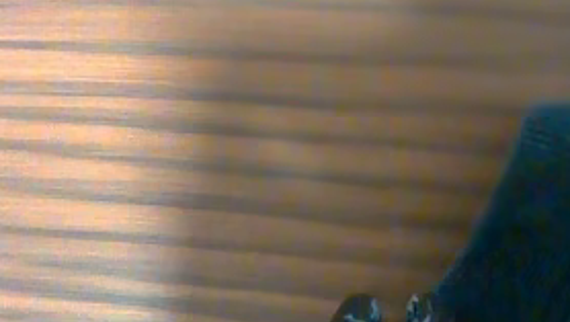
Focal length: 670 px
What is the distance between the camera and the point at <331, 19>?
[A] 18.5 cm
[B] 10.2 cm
[B] 10.2 cm
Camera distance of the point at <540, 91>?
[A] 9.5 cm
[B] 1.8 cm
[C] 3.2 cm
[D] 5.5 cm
[A] 9.5 cm
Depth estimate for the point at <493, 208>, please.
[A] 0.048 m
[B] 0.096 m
[B] 0.096 m
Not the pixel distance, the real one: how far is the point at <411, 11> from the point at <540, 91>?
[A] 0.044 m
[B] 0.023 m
[B] 0.023 m
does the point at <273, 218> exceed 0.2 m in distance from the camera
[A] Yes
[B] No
[B] No
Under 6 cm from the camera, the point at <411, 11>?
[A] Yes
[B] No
[B] No
